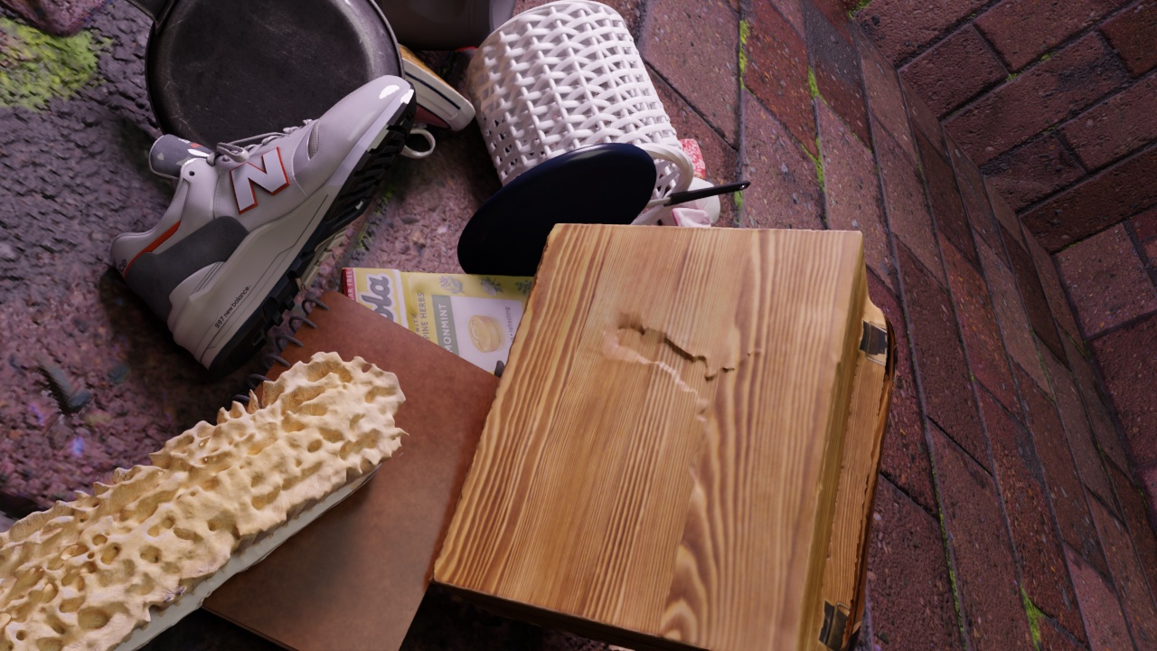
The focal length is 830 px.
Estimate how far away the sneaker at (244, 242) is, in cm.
56.0
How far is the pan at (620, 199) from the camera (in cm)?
80.2
